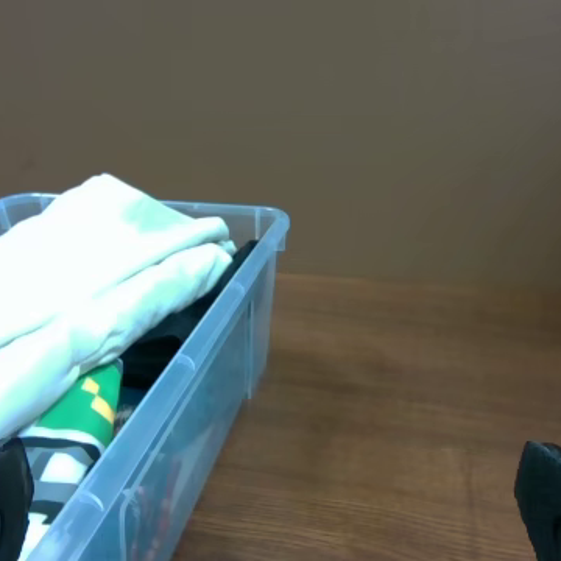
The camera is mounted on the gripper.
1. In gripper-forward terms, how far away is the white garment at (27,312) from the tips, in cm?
approximately 17.2cm
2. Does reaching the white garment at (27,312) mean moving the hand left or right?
left
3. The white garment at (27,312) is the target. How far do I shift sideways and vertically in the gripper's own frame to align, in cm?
left by 14.4cm, down by 6.1cm
